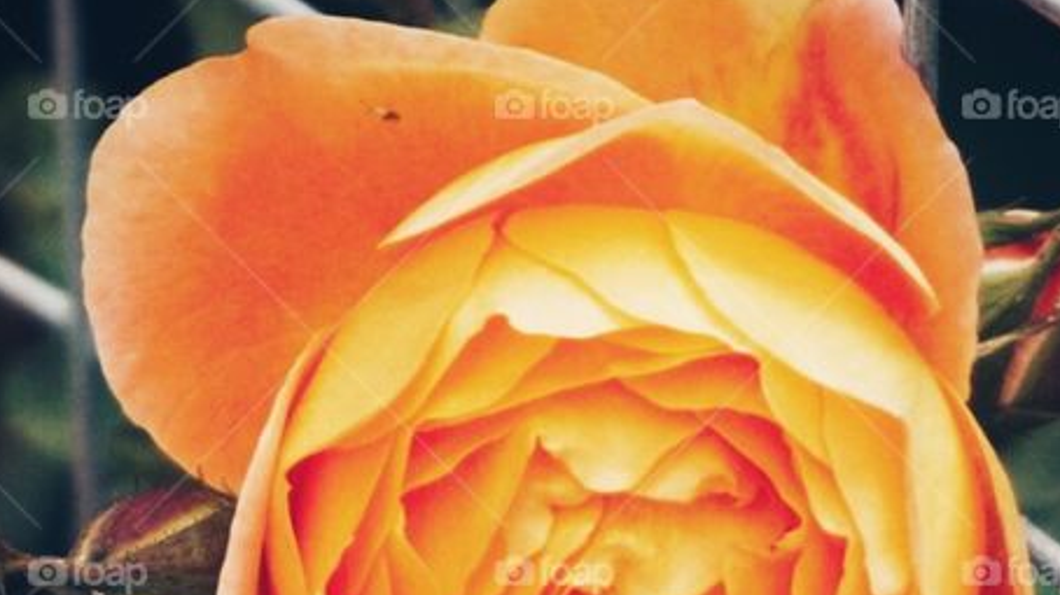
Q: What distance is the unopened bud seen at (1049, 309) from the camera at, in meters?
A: That's 0.268 meters.
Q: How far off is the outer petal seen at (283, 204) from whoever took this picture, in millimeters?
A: The depth is 275 millimeters.
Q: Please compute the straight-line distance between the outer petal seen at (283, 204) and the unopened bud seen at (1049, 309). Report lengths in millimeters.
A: They're about 63 millimeters apart.
